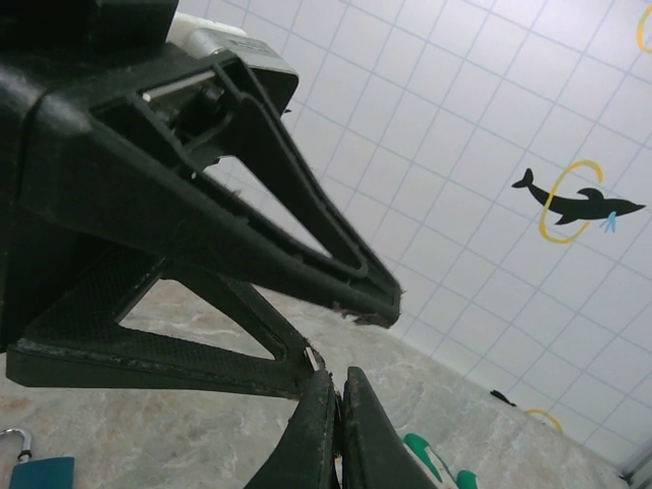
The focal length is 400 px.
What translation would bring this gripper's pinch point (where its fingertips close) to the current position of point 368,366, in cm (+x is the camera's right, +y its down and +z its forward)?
(5.5, 14.5, 49.6)

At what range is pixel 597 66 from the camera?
55.2cm

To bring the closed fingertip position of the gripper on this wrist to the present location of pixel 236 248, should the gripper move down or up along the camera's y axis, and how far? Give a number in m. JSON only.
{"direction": "up", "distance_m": 0.034}

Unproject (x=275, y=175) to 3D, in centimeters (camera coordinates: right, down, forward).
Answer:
(-1.4, -1.8, 10.6)

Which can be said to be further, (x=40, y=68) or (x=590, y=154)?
(x=590, y=154)

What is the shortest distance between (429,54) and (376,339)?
458 millimetres

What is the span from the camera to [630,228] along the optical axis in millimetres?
591

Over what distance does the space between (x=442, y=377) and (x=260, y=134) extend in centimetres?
63.6

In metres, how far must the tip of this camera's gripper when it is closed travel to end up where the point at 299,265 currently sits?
0.034

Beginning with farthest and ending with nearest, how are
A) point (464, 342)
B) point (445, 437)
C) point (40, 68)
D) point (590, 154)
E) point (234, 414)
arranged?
point (464, 342)
point (590, 154)
point (445, 437)
point (234, 414)
point (40, 68)

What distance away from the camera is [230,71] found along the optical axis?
0.330 ft

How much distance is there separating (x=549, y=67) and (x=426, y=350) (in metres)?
0.494

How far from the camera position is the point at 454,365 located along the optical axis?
2.350 feet

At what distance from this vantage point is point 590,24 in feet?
1.782

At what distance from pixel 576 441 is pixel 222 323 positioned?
25.14 inches

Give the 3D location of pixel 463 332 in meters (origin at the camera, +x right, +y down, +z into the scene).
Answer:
(0.233, 0.153, 0.697)

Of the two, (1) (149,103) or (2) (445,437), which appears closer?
(1) (149,103)

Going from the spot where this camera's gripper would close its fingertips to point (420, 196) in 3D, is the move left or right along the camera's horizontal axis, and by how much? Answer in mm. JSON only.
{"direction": "right", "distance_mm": 147}

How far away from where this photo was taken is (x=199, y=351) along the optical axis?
108 millimetres

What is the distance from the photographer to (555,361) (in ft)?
2.191

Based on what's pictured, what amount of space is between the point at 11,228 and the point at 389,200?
0.631 m

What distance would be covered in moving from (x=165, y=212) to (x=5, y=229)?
26 millimetres

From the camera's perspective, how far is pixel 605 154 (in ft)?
1.887

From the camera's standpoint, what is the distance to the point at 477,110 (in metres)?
0.604

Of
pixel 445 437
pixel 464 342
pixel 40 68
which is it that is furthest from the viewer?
pixel 464 342

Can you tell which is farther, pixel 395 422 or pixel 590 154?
pixel 590 154

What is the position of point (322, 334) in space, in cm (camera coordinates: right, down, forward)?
(-1.1, 13.6, 60.8)
